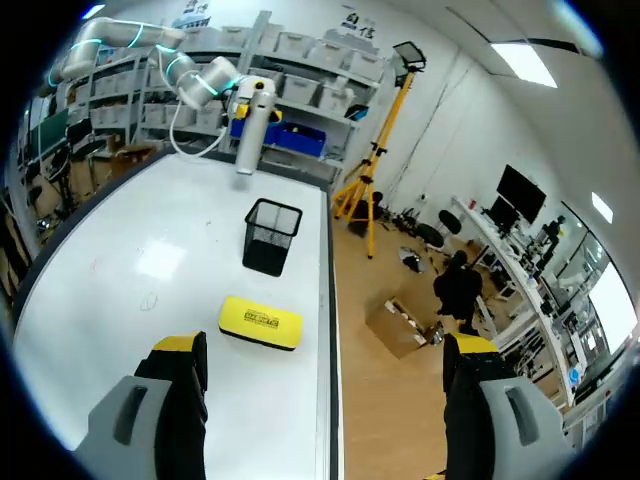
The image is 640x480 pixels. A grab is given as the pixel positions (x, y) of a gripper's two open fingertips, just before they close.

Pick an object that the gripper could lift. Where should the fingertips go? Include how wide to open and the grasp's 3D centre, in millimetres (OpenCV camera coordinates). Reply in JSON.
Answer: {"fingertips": [[260, 356], [269, 303]], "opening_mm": 85, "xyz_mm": [-84, 115, 265]}

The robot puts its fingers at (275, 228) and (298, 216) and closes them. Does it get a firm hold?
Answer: Yes

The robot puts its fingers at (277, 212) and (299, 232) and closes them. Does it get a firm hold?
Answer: No

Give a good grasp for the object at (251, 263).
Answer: [[244, 225], [298, 240]]

